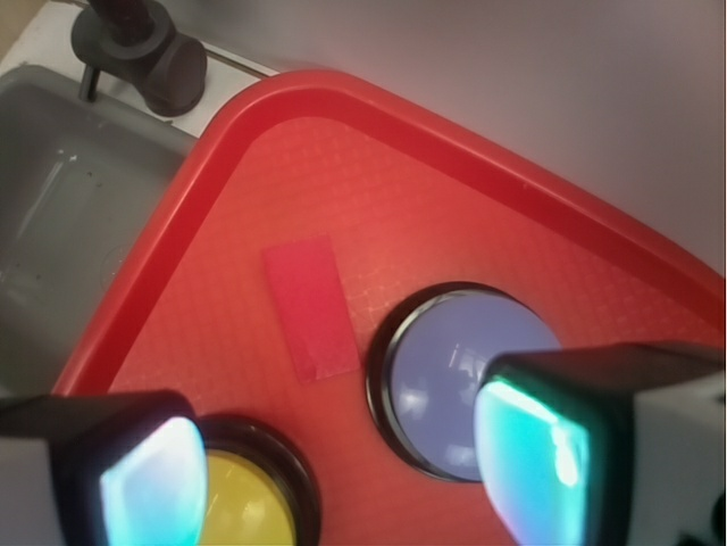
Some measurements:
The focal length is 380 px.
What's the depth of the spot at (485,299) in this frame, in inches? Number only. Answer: 5.6
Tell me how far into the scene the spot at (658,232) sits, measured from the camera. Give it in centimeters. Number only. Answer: 17.4
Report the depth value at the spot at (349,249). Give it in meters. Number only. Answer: 0.184
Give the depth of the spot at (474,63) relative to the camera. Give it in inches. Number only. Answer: 5.8
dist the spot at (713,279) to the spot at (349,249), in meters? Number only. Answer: 0.184
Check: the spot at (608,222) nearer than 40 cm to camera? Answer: yes
